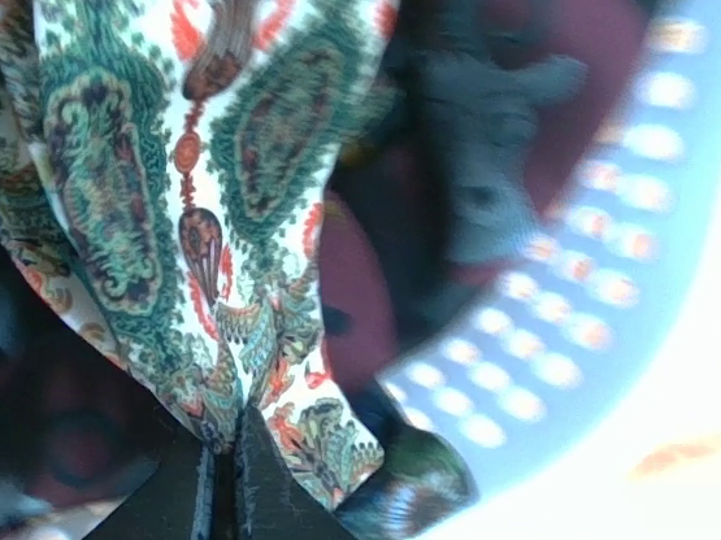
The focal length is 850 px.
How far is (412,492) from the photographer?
177 millimetres

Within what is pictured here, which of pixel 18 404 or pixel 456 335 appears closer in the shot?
pixel 18 404

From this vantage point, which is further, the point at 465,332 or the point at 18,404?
the point at 465,332

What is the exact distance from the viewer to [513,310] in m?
0.215

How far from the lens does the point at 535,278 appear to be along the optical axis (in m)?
0.214

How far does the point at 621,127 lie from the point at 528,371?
0.195ft

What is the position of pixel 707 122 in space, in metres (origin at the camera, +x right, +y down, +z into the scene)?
(0.072, -0.031, 0.193)

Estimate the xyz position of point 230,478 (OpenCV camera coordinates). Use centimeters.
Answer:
(-1.7, 2.7, 10.7)

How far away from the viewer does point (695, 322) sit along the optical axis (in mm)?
201

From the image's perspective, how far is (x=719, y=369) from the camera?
1.147ft

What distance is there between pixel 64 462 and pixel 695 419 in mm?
278

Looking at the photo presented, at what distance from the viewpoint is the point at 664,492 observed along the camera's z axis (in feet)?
1.181

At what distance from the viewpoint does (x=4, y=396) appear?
143 millimetres

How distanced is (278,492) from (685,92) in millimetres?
137

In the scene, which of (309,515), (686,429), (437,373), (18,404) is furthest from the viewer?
(686,429)

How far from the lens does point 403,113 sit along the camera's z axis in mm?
191

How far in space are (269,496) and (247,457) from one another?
0.014m
